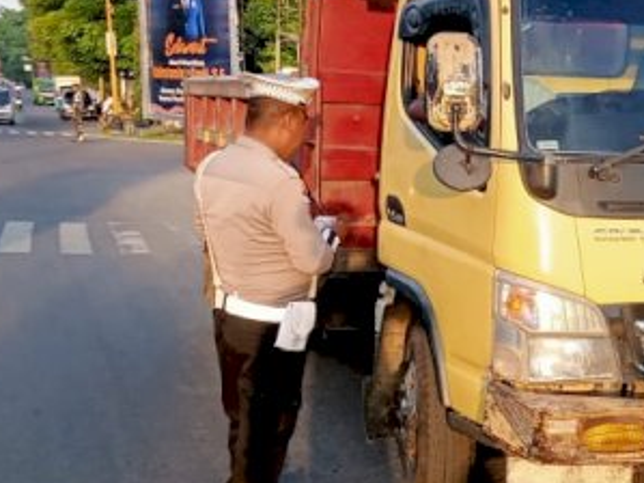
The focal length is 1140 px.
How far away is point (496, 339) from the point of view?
3.76 metres

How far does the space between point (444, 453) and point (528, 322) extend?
0.85m

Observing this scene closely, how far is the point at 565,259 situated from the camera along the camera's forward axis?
11.9ft

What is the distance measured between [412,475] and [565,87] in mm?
1699

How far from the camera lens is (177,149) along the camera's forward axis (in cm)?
3258

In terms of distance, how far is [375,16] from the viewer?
647 centimetres

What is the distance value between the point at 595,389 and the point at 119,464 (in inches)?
99.5

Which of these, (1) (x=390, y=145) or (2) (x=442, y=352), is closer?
(2) (x=442, y=352)

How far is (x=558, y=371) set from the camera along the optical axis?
12.0ft

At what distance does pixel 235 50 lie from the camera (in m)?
33.4

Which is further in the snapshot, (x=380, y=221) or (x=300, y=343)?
(x=380, y=221)

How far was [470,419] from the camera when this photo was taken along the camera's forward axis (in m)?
3.94

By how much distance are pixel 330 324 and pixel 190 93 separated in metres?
4.74

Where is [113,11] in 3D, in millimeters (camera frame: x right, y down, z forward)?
(-7988, -8902, 47224)

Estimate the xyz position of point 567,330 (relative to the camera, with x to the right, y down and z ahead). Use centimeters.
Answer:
(80, 29, 365)

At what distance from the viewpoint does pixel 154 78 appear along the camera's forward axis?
116ft

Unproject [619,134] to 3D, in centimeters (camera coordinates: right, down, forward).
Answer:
(103, -38, 392)

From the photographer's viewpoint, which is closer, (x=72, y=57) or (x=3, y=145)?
(x=3, y=145)

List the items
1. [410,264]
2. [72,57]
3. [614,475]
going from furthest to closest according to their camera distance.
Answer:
[72,57], [410,264], [614,475]

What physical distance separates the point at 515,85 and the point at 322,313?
8.07 ft

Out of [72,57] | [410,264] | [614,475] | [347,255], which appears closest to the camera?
[614,475]

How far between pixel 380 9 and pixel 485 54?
2.39 meters

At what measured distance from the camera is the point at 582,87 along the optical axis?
405cm
